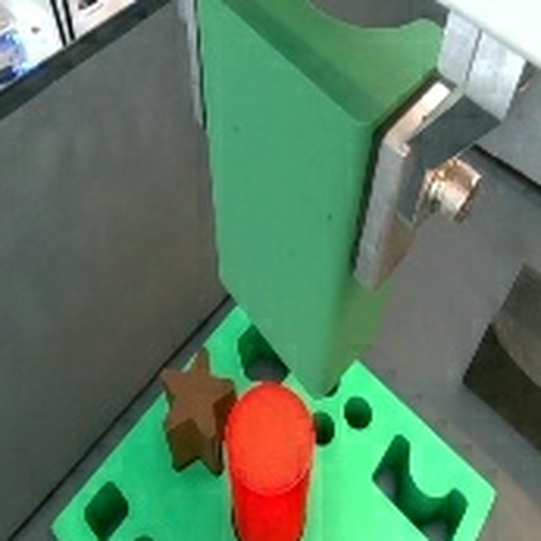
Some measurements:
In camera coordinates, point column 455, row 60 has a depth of 9.5 cm.
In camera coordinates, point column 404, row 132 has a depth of 11.0 cm.
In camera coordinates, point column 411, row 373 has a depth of 45.8 cm.
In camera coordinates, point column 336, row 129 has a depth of 11.5 cm.
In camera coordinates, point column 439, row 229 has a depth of 54.1 cm.
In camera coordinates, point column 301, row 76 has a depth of 11.7 cm.
